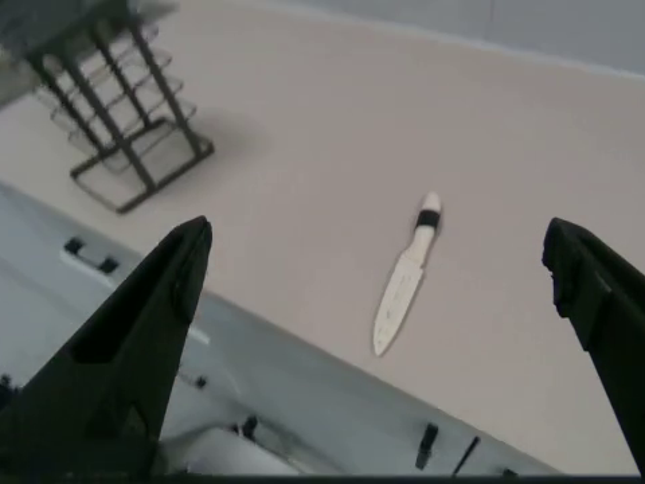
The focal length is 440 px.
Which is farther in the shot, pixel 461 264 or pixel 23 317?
pixel 23 317

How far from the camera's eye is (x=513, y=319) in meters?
0.373

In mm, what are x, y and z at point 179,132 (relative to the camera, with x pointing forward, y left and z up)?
(569, 180, 139)

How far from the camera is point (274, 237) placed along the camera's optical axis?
45.5cm

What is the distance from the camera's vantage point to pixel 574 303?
4.19 inches

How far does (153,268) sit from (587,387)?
0.357 m

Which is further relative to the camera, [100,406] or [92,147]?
[92,147]

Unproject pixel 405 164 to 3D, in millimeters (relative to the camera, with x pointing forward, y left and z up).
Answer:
(490, -93, 87)

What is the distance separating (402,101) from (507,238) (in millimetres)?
234

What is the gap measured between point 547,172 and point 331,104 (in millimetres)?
274

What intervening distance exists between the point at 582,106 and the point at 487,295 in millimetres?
293

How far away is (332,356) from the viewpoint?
386mm

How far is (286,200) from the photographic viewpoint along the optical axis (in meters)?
0.480

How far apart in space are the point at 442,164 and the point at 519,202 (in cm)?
9.2

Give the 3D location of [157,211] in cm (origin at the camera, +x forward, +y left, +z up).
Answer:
(49.8, 18.1, 3.3)

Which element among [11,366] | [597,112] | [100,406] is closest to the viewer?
[100,406]

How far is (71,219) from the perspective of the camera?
51.8 cm

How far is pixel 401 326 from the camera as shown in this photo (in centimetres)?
38.6

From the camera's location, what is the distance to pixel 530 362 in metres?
0.351

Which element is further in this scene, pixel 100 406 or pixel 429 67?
pixel 429 67

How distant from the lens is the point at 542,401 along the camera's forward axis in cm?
33.4

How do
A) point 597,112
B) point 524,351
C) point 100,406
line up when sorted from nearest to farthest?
1. point 100,406
2. point 524,351
3. point 597,112
